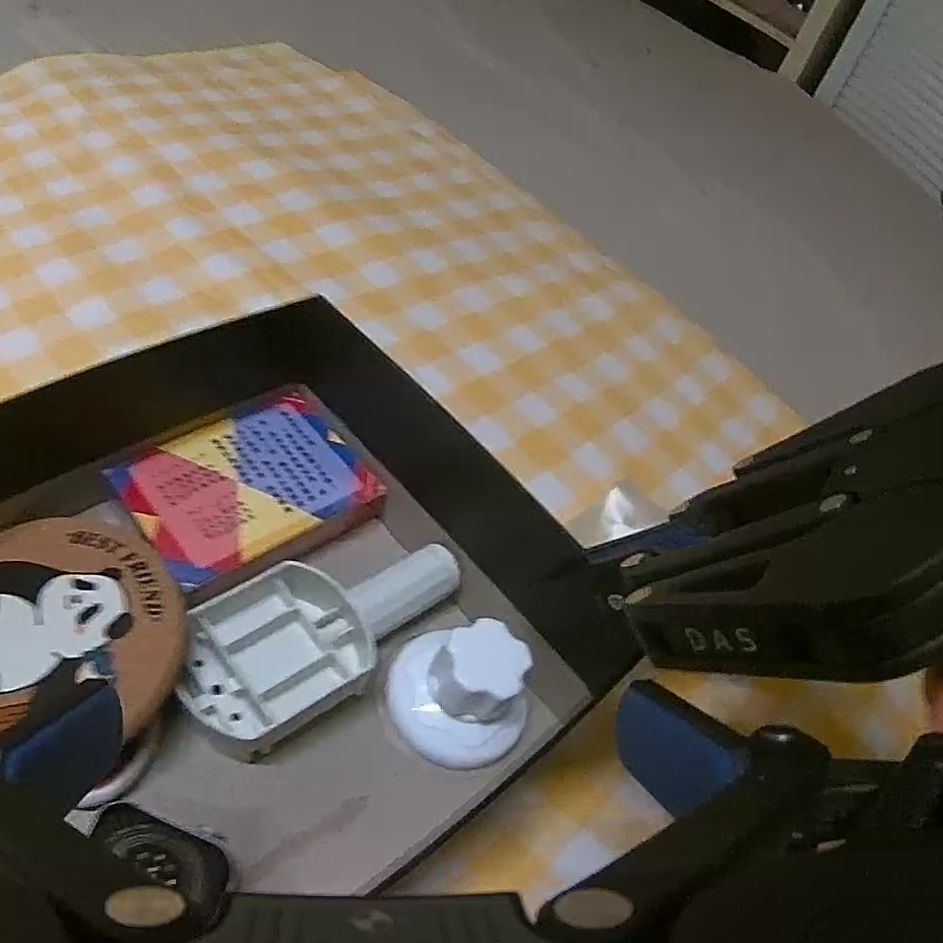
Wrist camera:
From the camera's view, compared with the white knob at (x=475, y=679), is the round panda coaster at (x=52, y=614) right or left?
left
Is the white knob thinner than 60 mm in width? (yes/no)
yes
